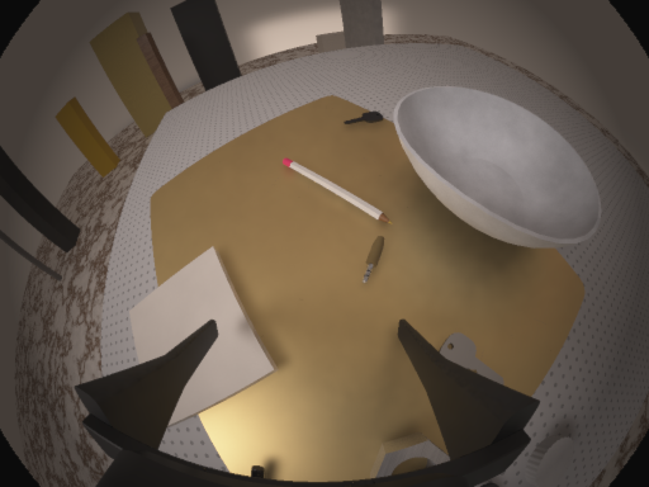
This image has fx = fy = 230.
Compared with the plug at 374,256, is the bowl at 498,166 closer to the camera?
no
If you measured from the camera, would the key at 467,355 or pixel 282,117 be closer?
the key at 467,355
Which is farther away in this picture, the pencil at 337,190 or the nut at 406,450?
the pencil
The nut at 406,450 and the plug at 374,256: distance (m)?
0.118 meters
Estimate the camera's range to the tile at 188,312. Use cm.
14.6 centimeters
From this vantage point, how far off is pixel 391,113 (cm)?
25.4 centimeters
